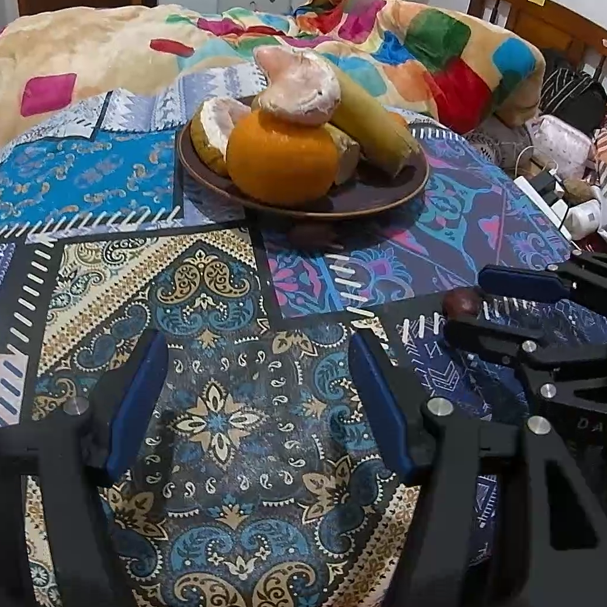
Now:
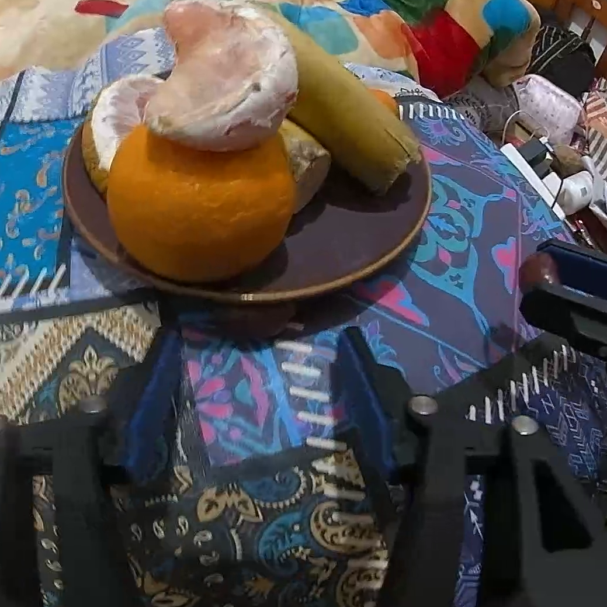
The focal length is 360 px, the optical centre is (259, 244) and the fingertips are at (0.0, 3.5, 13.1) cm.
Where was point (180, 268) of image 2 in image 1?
[271, 193]
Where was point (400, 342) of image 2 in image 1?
[408, 261]
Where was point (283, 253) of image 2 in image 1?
[329, 202]
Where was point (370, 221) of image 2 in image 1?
[386, 191]
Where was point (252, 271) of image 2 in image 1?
[311, 207]
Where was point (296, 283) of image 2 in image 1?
[339, 213]
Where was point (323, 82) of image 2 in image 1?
[356, 101]
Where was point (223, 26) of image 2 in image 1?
[296, 63]
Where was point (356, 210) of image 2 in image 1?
[376, 186]
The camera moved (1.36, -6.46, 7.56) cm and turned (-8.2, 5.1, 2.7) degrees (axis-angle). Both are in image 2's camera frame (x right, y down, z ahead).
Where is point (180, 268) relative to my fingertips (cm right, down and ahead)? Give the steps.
Match in image 1: (271, 193)
Lens distortion: small
Without the rotation = (271, 193) rotated by (8.2, -5.1, -2.7) degrees = (235, 139)
Disparity in y = 139 - 268 = -129 px
Pixels from centre = 139 - 244 = -105 px
Depth = (focal length * move down - pixels from centre * move ahead) / disparity = (360 * (-6.46) - (-105) * 7.56) / (-129) = (-2325.6 - (-793.8)) / (-129) = -1531.8 / (-129) = 11.9 cm
Right of the camera = (x - centre x) * depth / focal length = (180 - 259) * 11.9 / 360 = -2.6 cm
Down from the camera = (y - centre y) * depth / focal length = (268 - 244) * 11.9 / 360 = 0.8 cm
Offset = (right, down, depth) - fingertips = (-2.6, 0.8, 11.9) - (0.0, 3.5, 13.1) = (-2.6, -2.7, -1.2) cm
If I closed now, would that point be between the fingertips? no
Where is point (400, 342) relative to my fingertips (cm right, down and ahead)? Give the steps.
Match in image 1: (408, 261)
Lens distortion: significant, but it mostly cancels in the depth
Without the rotation = (408, 261) rotated by (8.2, -5.1, -2.7) degrees = (372, 203)
Disparity in y = 203 - 342 = -139 px
Pixels from centre = 203 - 244 = -41 px
Depth = (focal length * move down - pixels from centre * move ahead) / disparity = (360 * (-6.46) - (-41) * 7.56) / (-139) = (-2325.6 - (-309.96)) / (-139) = -2015.64 / (-139) = 14.5 cm
Right of the camera ≈ 6.2 cm
Down from the camera ≈ 4.3 cm
Offset = (right, down, depth) - fingertips = (6.2, 4.3, 14.5) - (0.0, 3.5, 13.1) = (6.2, 0.8, 1.4) cm
If I closed now, would that point be between the fingertips? no
